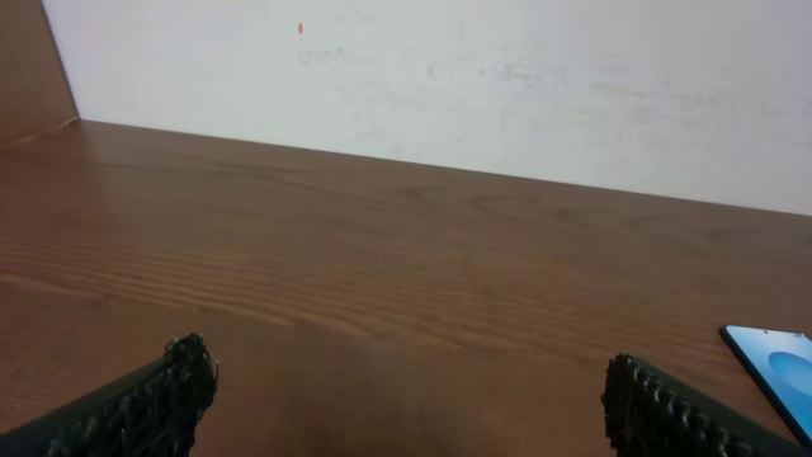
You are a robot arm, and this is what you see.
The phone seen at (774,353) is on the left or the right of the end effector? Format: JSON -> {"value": "right"}
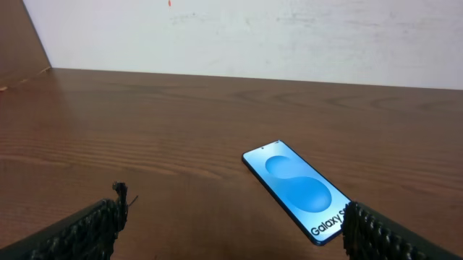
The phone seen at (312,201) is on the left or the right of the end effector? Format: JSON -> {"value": "right"}
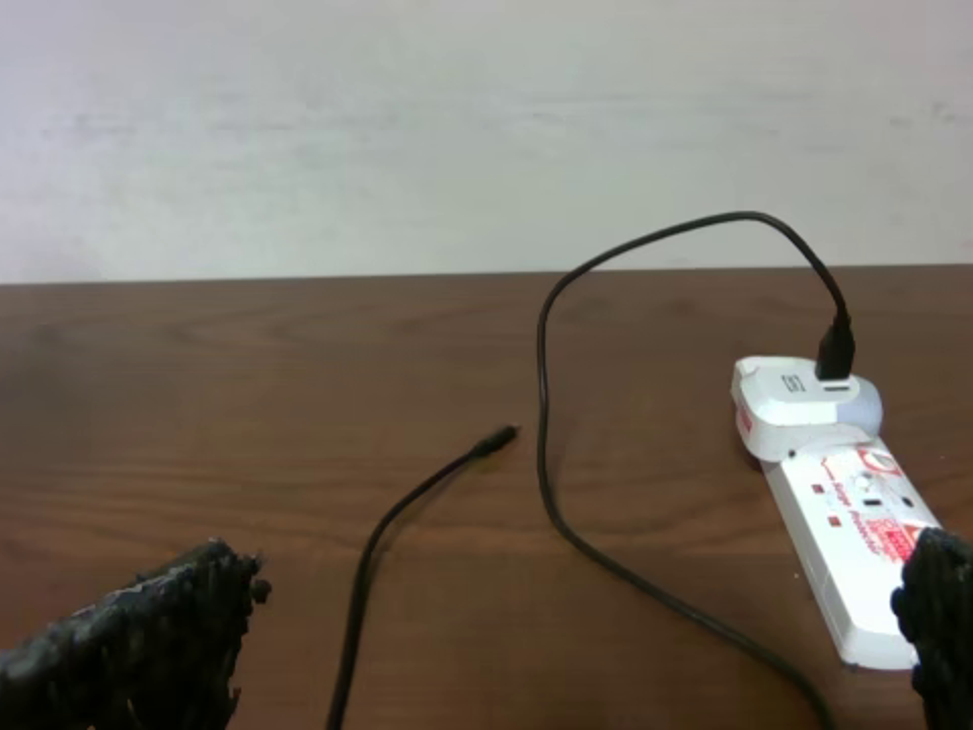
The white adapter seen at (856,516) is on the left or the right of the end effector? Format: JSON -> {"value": "right"}
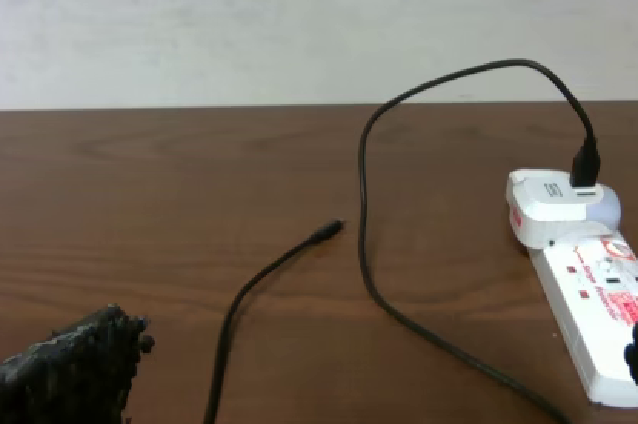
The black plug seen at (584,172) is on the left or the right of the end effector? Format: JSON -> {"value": "right"}
